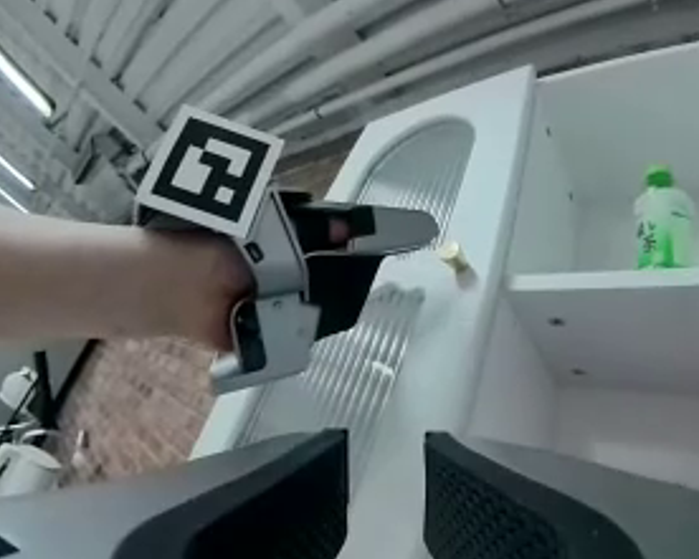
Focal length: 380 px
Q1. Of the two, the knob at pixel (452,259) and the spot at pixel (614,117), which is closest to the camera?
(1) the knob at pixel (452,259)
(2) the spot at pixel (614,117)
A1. (1)

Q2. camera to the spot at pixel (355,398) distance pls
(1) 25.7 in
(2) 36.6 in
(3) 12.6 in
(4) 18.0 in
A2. (3)

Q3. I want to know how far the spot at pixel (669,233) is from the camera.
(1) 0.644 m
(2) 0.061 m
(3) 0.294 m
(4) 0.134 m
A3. (3)

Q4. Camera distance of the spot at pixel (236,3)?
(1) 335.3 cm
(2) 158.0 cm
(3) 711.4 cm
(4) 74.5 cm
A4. (2)

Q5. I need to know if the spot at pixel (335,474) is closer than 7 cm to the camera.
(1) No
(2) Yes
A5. (1)

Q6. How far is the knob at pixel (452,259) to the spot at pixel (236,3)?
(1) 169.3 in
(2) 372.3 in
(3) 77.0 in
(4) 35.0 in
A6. (3)

